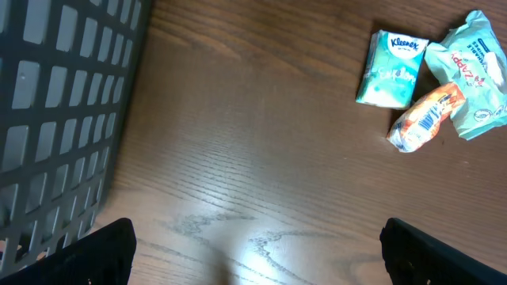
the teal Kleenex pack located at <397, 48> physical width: 2.0 inches
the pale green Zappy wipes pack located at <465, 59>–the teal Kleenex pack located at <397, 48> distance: 2.7 inches
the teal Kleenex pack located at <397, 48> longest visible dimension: 2.8 inches
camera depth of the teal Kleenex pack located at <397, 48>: 10.1 inches
